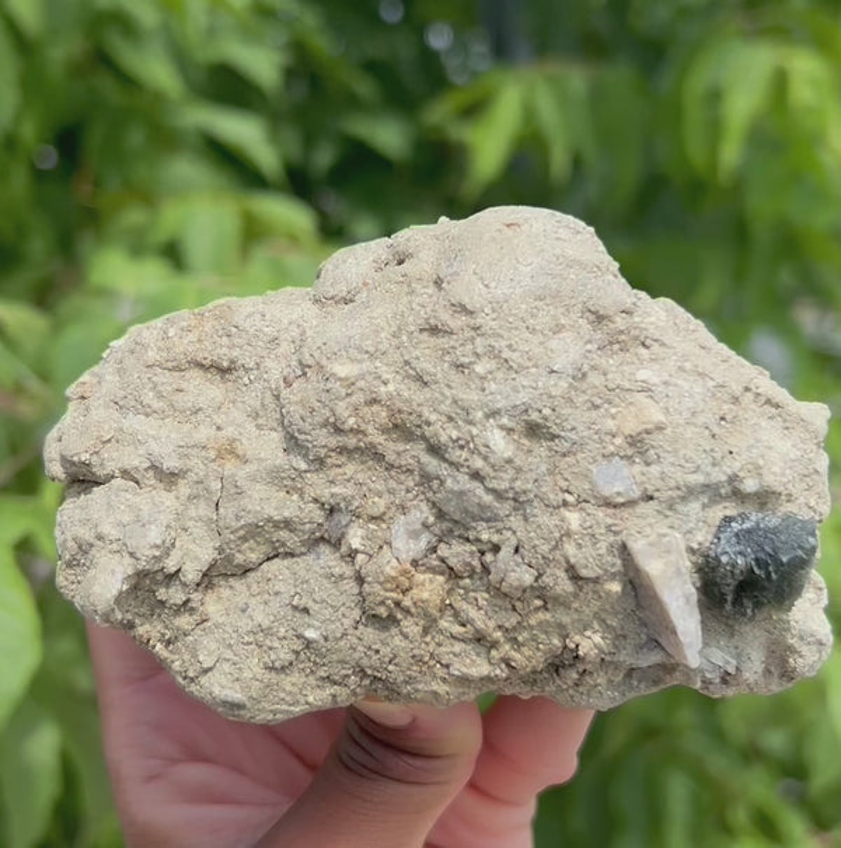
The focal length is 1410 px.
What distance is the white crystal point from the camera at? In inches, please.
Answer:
Roughly 9.0 inches from the viewpoint.
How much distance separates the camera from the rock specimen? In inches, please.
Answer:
The depth is 9.5 inches.
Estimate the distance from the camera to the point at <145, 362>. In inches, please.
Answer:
Roughly 10.3 inches.
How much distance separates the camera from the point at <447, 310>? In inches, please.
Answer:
It's 9.6 inches away.
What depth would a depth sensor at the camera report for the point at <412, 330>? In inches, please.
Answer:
Roughly 9.7 inches from the viewpoint.
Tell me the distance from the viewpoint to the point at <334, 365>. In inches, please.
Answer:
Around 9.8 inches.
